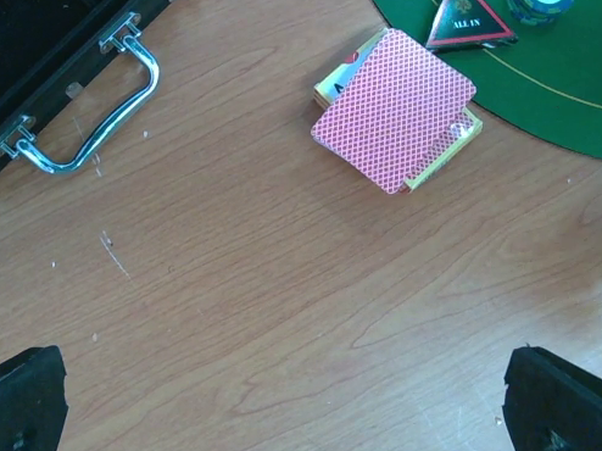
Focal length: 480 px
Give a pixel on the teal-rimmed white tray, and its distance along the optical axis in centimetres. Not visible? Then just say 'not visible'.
not visible
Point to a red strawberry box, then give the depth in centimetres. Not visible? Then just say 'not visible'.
not visible
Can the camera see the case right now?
Yes.
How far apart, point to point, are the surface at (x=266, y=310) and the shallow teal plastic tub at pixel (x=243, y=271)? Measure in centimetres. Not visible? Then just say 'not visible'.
not visible
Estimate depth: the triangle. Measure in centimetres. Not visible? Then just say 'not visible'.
32.4 cm.
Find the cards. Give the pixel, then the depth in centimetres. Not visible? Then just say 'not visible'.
(x=394, y=110), 29.1 cm
